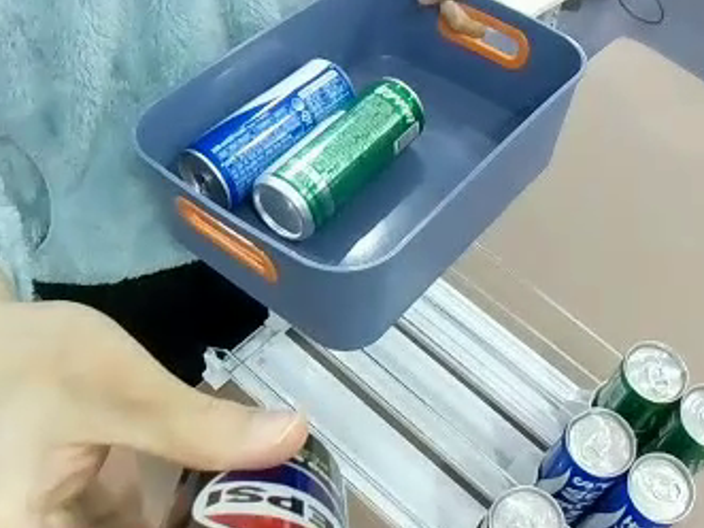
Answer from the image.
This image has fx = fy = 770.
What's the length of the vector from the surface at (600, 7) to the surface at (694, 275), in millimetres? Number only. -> 2157
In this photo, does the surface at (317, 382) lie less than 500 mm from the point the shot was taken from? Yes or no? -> no
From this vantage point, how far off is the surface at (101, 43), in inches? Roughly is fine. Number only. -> 20
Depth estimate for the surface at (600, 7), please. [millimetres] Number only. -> 2620
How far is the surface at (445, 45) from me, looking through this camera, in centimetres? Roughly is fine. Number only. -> 60
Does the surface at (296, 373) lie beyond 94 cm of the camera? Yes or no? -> no
